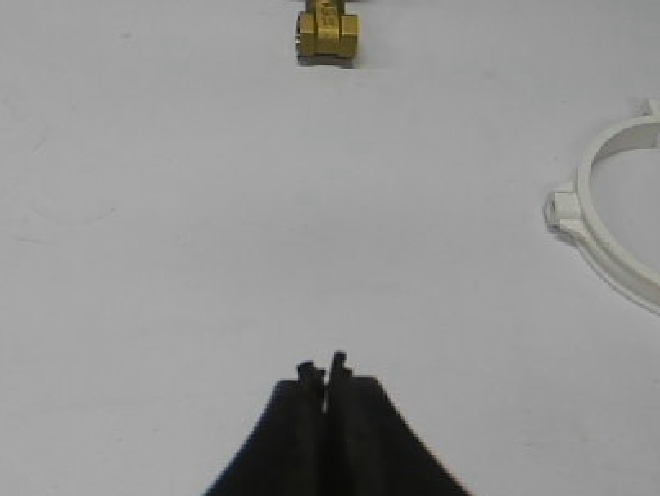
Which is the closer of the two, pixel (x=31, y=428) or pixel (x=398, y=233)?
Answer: pixel (x=31, y=428)
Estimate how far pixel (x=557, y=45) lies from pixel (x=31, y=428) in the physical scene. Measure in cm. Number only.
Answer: 37.5
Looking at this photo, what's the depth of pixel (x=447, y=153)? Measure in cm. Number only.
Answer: 44.3
